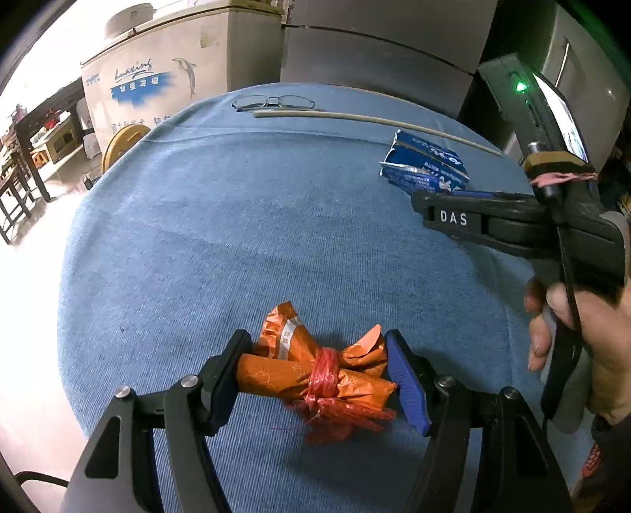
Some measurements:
Is it the case that point (120, 233) is closer to the camera than point (290, 338)? Format: JSON

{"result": false}

Pick the nearer of point (155, 166) and point (275, 296). Format: JSON

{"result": "point (275, 296)"}

does the camera sit more than 13cm from point (341, 176)
Format: JSON

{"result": true}

Please compute the straight-line distance between point (155, 166) and point (468, 245). Measure in centimetres. Format: JSON

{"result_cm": 34.6}

distance camera point (144, 189)
Measure in centimetres. Format: JSON

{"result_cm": 19.5}

Kindly provide the distance between point (290, 338) and point (120, 233). Measure in centimetres. Format: JSON

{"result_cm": 18.0}

Estimate the camera's range to point (468, 245). Measure in centimetres. Format: JSON

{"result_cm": 20.3}

